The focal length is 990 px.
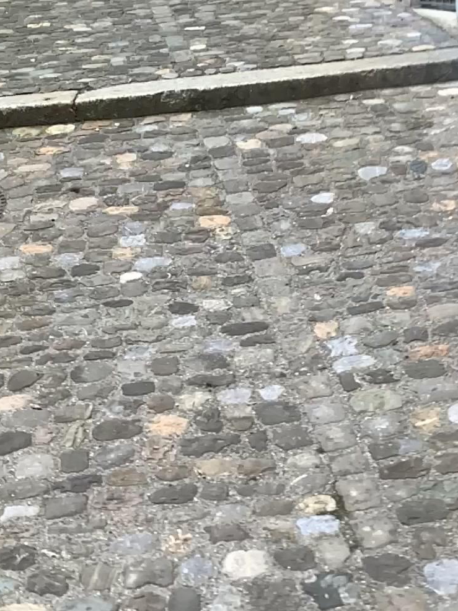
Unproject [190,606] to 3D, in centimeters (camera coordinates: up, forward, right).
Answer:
(-56, 181, -7)

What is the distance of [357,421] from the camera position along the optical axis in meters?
2.25

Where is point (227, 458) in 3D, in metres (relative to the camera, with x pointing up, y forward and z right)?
(-0.34, 2.16, 0.00)

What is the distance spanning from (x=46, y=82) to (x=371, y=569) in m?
3.10

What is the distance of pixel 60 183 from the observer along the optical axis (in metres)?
3.52

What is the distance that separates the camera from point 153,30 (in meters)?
5.03

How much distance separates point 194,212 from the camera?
325 cm

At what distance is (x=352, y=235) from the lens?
3.03 m

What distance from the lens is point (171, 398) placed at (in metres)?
2.37

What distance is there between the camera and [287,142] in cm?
369

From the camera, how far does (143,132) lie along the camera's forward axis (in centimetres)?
388

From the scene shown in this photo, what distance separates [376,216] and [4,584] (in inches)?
68.1

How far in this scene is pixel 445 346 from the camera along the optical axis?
2465mm

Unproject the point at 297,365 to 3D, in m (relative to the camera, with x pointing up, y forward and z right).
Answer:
(-0.15, 2.46, 0.17)
